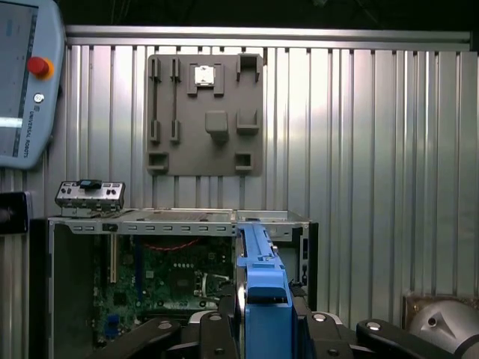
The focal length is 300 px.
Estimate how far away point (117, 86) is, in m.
0.54
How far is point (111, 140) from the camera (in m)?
0.54
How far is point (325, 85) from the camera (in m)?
0.54
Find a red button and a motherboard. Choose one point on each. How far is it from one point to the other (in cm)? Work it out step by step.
Red button: at (37, 65), depth ≈ 48.0 cm
Motherboard: at (148, 276), depth ≈ 51.9 cm
Difference across the image ≈ 39.6 cm
Depth difference = 51.9 − 48.0 = 3.9 cm
Straight-line distance = √(difference across the image² + depth difference²) = √(39.6² + 3.9²) = 39.8 cm
